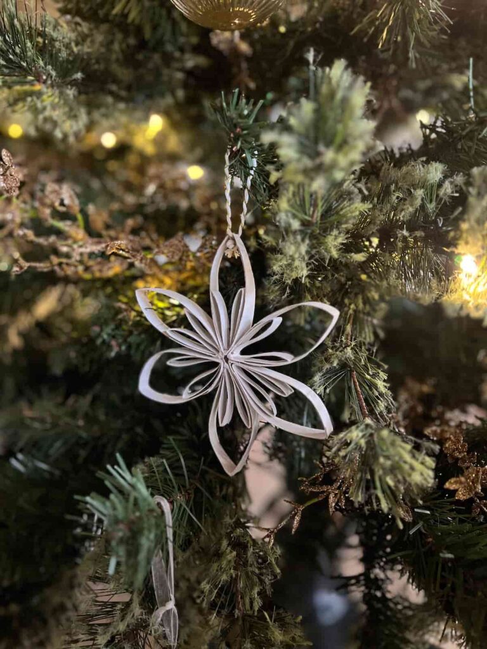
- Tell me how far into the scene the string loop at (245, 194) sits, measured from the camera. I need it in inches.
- 14 inches
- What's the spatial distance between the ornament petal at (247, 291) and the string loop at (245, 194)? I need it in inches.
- 2 inches
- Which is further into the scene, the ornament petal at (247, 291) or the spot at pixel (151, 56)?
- the spot at pixel (151, 56)
